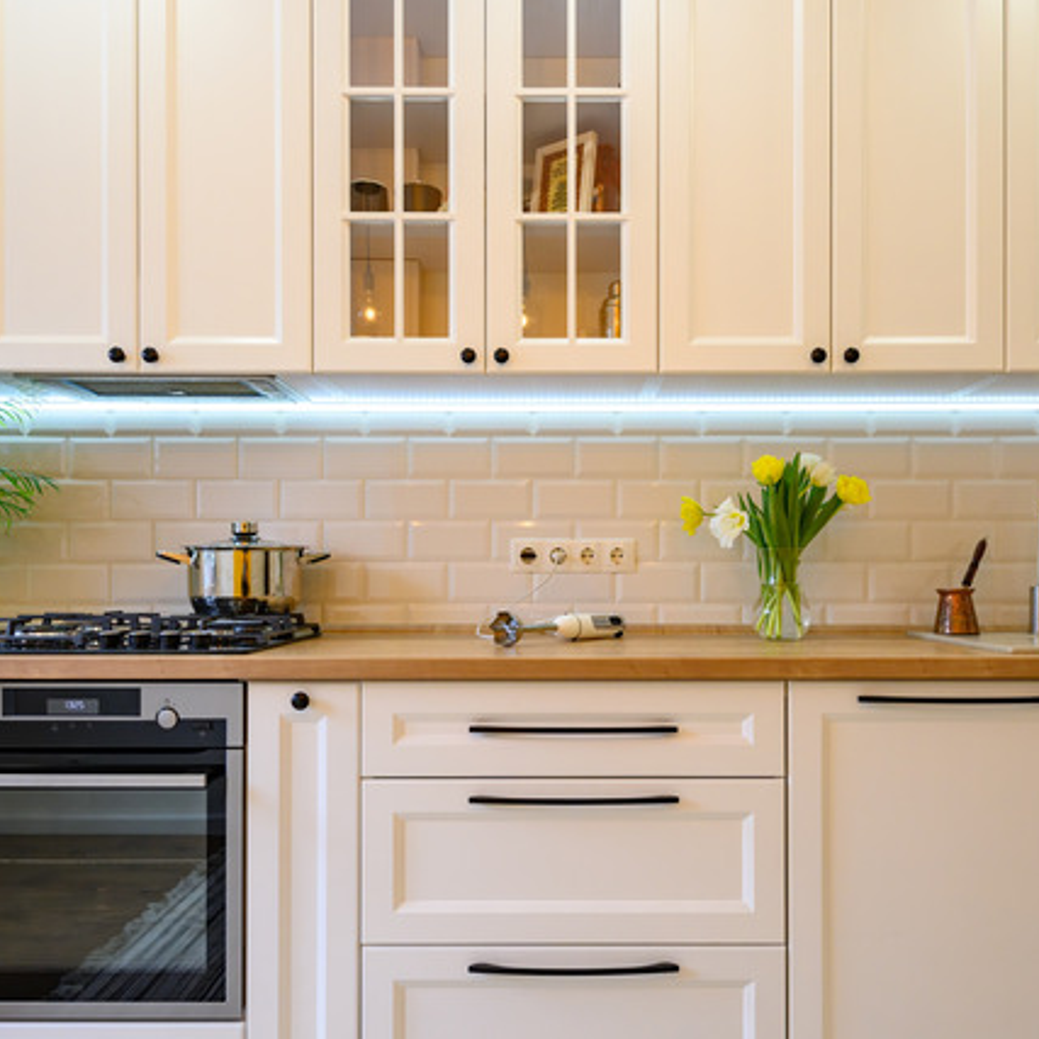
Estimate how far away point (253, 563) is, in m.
2.162
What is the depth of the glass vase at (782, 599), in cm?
225.4
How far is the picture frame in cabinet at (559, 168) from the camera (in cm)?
206.6
